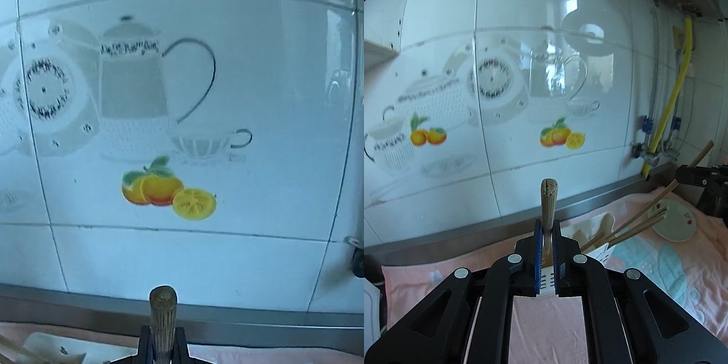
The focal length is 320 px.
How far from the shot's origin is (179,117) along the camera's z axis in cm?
29.9

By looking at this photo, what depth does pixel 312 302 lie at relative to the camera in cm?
35.6

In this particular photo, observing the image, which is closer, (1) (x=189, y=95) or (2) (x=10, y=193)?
(1) (x=189, y=95)

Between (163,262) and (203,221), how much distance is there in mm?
73

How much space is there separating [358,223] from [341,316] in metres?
0.14

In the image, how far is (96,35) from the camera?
26.9cm

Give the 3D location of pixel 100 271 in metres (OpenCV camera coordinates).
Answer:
(-0.104, 0.112, 0.379)

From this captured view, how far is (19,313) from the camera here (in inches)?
15.60

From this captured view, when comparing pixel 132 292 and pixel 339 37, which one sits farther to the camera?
pixel 132 292

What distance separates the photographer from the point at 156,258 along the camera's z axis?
36.1 centimetres

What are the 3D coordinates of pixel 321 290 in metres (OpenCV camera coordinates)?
(0.176, 0.126, 0.349)

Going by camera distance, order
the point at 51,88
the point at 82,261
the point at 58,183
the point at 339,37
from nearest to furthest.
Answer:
the point at 339,37, the point at 51,88, the point at 58,183, the point at 82,261

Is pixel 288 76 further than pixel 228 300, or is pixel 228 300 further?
pixel 228 300

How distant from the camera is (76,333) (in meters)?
0.37

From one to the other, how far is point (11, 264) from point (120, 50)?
32.5 cm

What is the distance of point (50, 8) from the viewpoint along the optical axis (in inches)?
10.04

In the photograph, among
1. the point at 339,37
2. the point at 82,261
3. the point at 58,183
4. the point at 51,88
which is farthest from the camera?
the point at 82,261

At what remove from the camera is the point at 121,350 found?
285 mm

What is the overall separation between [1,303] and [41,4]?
412 millimetres

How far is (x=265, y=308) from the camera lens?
368 millimetres

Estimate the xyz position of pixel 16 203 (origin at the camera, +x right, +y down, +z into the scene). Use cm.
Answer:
(-20.4, 1.9, 35.4)

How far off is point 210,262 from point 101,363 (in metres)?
0.17

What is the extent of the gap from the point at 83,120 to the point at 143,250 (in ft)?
0.53
